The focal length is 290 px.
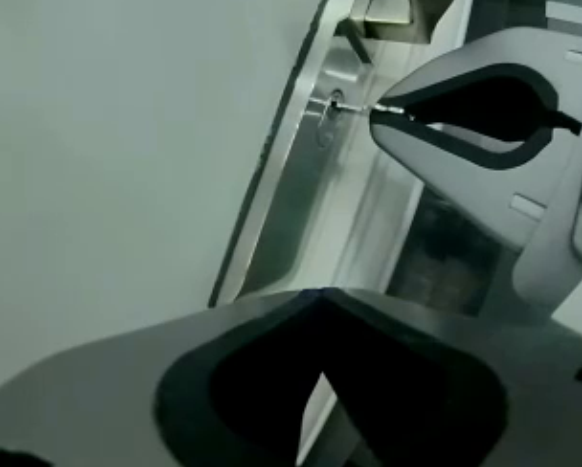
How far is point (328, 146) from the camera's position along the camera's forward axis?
0.587 feet

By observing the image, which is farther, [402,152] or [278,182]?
[278,182]

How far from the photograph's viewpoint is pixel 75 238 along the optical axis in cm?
8.9

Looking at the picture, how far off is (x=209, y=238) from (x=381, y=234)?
17.1 centimetres

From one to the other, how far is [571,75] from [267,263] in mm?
180

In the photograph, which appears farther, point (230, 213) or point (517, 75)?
point (230, 213)

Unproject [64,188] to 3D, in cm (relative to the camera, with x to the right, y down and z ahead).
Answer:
(-7.0, -1.0, 7.8)

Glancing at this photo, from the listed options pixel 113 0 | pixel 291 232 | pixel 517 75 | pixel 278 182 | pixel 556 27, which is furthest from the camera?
pixel 556 27

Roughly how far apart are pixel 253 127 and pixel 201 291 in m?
0.090

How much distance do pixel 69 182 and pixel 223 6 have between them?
84 millimetres

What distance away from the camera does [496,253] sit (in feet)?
1.699

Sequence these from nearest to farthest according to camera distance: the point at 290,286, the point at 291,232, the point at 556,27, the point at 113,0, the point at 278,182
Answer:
the point at 113,0, the point at 278,182, the point at 291,232, the point at 290,286, the point at 556,27

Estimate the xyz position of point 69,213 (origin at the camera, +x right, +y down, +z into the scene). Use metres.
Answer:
(-0.071, -0.003, 0.083)

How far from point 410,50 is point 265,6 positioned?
15.1 cm

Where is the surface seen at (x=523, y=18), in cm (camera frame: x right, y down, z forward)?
(51.7, -44.2, 39.5)

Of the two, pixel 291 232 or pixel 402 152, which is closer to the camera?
pixel 402 152

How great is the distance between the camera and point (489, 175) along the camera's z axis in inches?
4.03

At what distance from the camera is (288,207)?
0.556 feet

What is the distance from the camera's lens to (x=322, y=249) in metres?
0.231

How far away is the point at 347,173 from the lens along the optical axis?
21.3cm

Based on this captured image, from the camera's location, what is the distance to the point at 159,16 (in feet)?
0.240

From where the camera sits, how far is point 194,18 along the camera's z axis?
0.270ft
